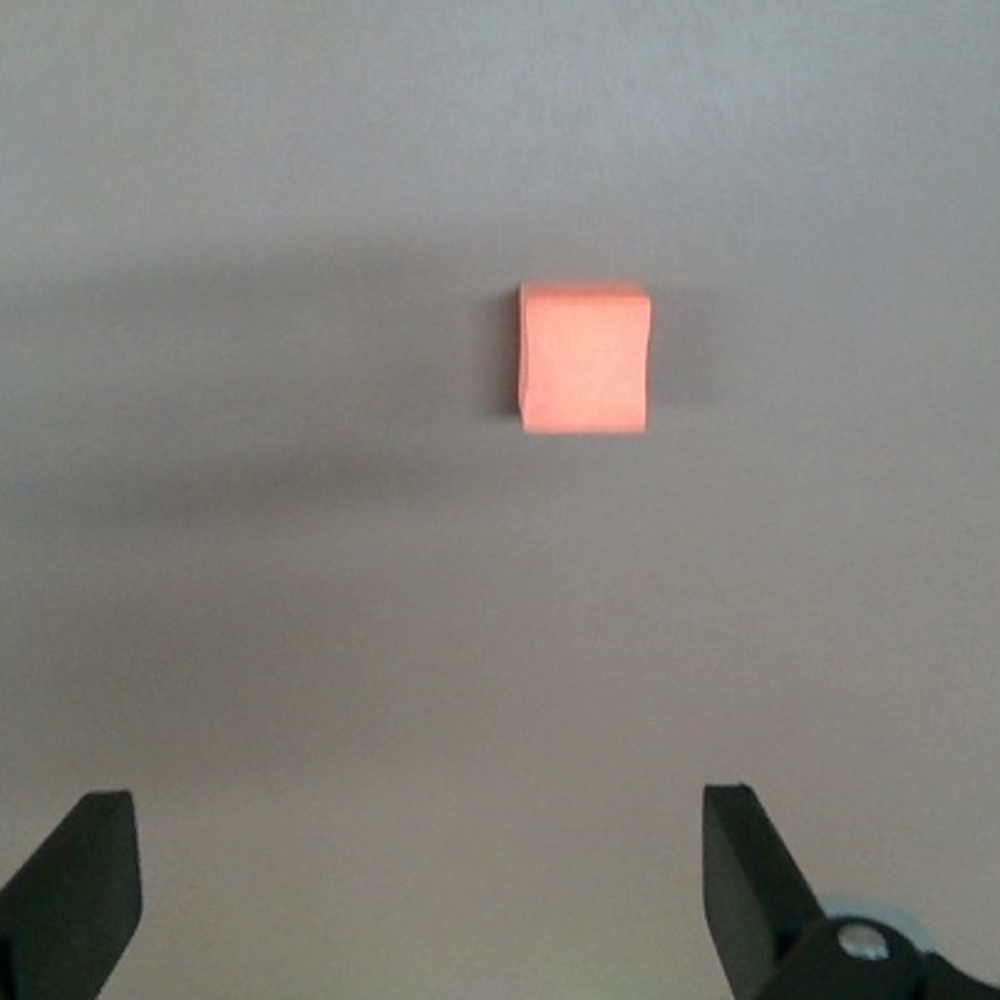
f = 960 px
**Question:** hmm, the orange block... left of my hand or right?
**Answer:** right

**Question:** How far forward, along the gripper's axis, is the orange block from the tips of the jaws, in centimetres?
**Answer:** 31.1 cm

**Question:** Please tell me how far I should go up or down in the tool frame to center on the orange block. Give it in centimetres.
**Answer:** 8.3 cm up

